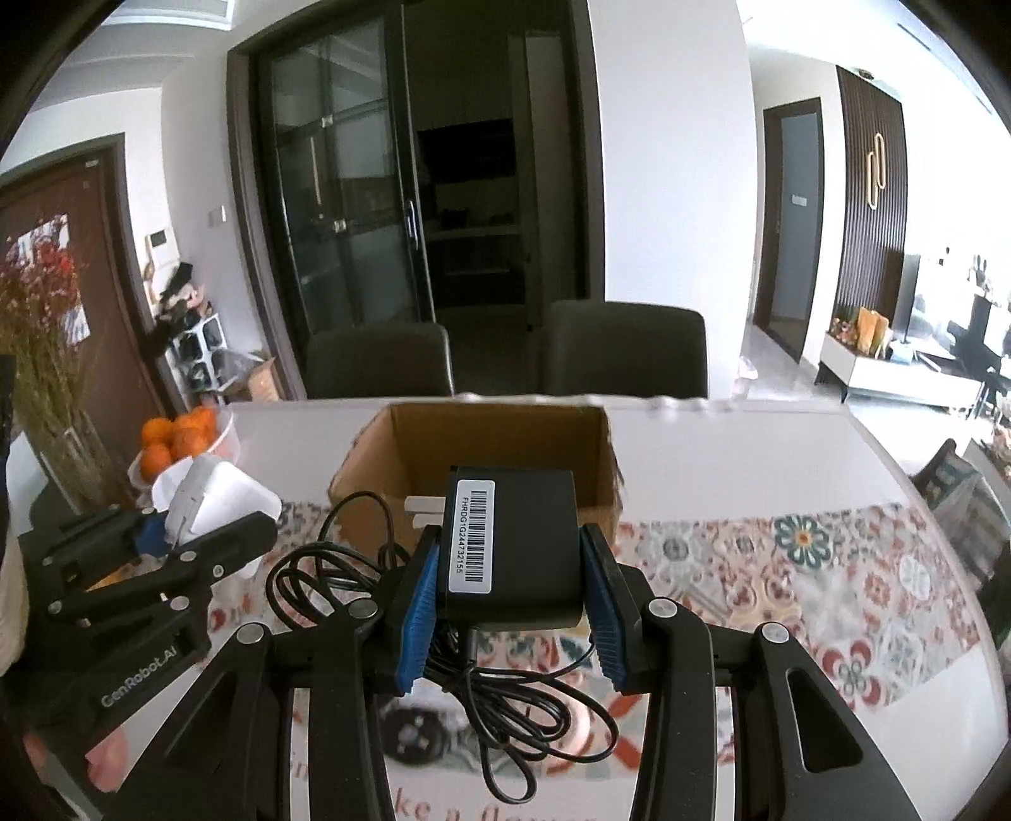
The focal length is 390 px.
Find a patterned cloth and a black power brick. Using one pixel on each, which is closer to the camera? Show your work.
Patterned cloth: pixel (821, 587), depth ~ 31.9 cm
Black power brick: pixel (511, 546), depth ~ 11.0 cm
Depths: 11.0 < 31.9
Closer: black power brick
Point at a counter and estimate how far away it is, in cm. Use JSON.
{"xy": [726, 455], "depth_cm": 52.9}
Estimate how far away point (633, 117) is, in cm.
96.4
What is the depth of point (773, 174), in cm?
233.8
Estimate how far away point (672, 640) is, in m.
0.066
